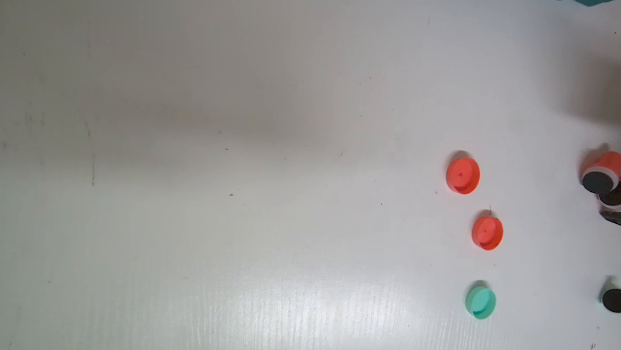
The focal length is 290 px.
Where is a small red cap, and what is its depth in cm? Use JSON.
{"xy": [464, 170], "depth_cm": 23.0}
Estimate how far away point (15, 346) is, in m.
0.157
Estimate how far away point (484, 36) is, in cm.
22.0
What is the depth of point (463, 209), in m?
0.238
